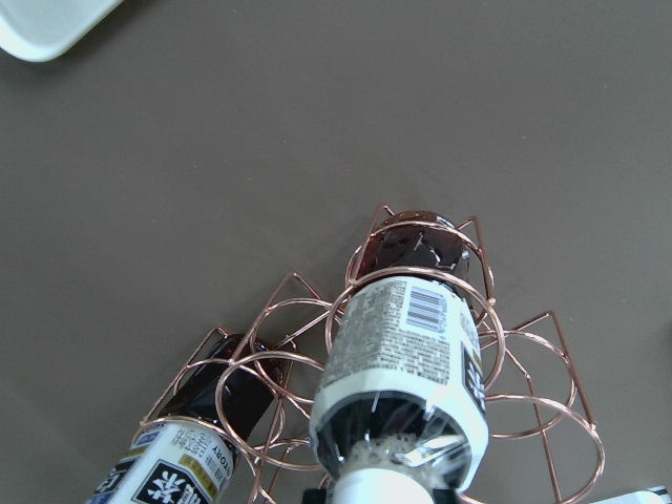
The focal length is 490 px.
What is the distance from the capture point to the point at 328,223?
34.3 centimetres

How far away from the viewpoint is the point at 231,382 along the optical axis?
0.34 meters

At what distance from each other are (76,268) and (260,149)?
0.18m

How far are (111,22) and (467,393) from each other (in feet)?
0.98

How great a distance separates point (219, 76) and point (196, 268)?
143 millimetres

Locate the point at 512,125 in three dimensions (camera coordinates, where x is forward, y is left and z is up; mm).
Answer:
(300, -109, 77)

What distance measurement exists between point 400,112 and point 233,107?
0.11 metres

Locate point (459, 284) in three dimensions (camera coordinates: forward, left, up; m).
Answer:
(0.222, -0.056, -0.015)

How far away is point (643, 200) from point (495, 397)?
0.595ft

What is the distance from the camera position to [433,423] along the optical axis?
0.16 m

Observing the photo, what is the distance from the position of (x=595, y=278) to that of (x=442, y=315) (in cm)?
19.7

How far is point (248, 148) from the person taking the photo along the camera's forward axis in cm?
32.6

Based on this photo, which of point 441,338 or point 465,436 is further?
point 441,338

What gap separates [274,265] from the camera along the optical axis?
1.188 ft

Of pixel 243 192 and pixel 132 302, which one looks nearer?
pixel 243 192

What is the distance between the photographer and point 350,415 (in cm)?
16.1

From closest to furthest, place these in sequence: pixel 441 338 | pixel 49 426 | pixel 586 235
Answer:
pixel 441 338, pixel 586 235, pixel 49 426

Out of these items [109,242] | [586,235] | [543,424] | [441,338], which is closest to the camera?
[441,338]

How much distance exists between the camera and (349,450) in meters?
0.16

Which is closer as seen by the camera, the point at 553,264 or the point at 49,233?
the point at 553,264

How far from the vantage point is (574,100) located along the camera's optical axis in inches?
11.42

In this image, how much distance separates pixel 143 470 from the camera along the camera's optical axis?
0.889 ft

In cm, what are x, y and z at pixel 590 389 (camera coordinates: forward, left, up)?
(37.7, -19.7, -10.8)
